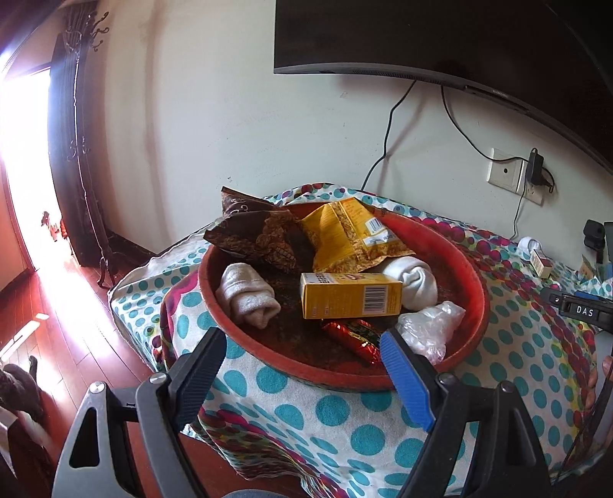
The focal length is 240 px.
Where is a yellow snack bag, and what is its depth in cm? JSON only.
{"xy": [349, 241], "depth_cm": 27.2}
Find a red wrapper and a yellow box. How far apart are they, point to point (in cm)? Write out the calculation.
Red wrapper: at (358, 336), depth ≈ 18.0 cm
Yellow box: at (328, 294), depth ≈ 18.9 cm
Offset across the image ≈ 4.1 cm
Depth offset = 18.9 − 18.0 = 0.9 cm
Distance = √(offset across the image² + depth offset²) = √(4.1² + 0.9²) = 4.2 cm
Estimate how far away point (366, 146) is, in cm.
50.3
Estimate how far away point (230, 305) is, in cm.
19.4
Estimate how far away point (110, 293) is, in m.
0.430
